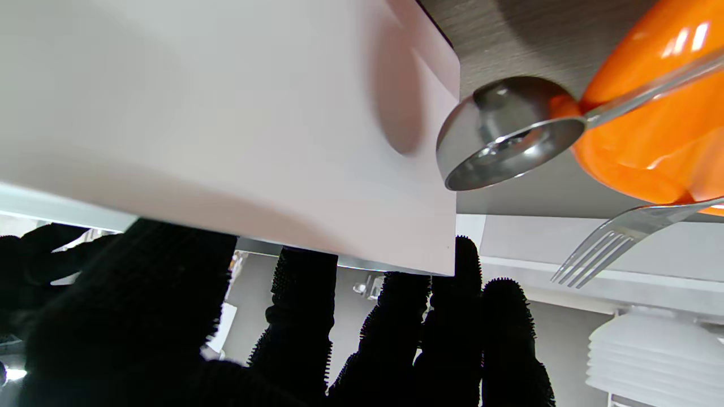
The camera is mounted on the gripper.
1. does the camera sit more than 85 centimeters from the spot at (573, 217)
no
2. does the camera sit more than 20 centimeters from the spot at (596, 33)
no
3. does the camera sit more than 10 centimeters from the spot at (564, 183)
yes
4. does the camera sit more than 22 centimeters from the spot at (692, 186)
no
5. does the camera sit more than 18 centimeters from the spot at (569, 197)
yes
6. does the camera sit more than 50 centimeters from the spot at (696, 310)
no
